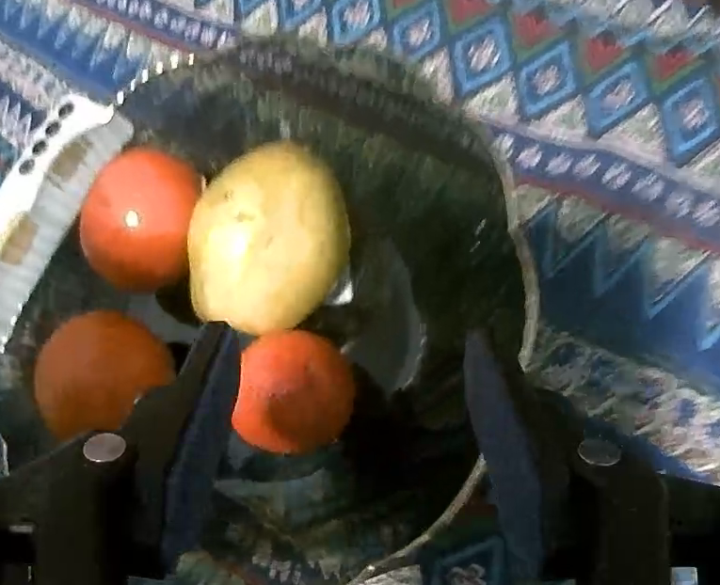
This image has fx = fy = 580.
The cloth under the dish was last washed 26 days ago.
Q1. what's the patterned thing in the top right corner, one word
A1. Cloth

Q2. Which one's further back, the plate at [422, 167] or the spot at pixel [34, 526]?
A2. The plate at [422, 167].

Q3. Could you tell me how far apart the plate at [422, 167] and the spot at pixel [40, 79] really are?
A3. 0.288 meters.

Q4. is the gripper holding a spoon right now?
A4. No, there's no spoon between the jaws.

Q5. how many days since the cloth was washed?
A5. It was washed 26 days ago.

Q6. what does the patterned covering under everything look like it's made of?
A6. It looks like woven fabric.

